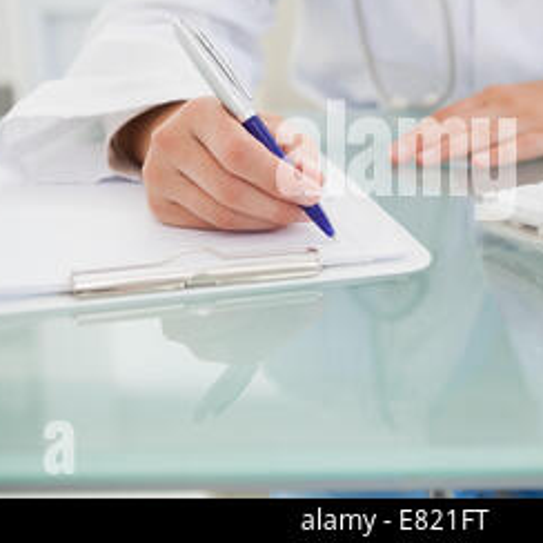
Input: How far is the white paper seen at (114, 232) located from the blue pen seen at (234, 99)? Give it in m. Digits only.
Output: 0.095
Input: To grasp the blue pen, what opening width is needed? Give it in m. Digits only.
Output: 0.013
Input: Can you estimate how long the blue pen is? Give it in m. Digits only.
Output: 0.137
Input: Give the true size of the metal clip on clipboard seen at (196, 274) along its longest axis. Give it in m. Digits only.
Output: 0.119
